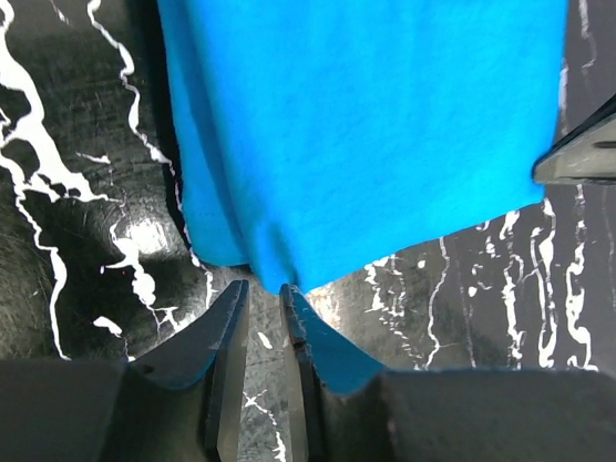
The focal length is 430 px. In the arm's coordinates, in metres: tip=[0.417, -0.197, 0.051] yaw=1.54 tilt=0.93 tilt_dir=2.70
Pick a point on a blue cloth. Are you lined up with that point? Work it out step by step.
Blue cloth: pixel (365, 115)
Spot straight below the gripper: (219, 283)
Offset right in the picture: about 0.049 m
Offset up in the picture: about 0.071 m
Picture right, in the arm's axes = (cos(yaw), sin(yaw)) = (cos(1.54), sin(1.54)) = (0.031, 1.000)
Picture up, in the arm's axes = (-sin(yaw), cos(yaw)) = (-1.000, 0.031)
Move = offset right * picture right + offset up * picture up = 0.049 * (0.031, 1.000) + 0.071 * (-1.000, 0.031) = (-0.069, 0.051) m
Goal = tip + move = (0.417, -0.197) + (-0.069, 0.051) = (0.348, -0.146) m
Distance to move = sqrt((-0.069)^2 + 0.051^2) = 0.086 m
Lined up (within 0.02 m)? 0.086 >= 0.02, so no
